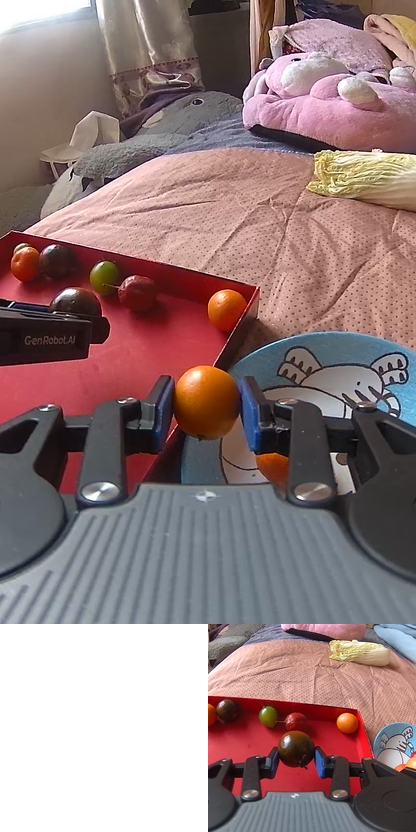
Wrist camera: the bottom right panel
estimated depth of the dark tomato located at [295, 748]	14 cm
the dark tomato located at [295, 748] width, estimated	3 cm
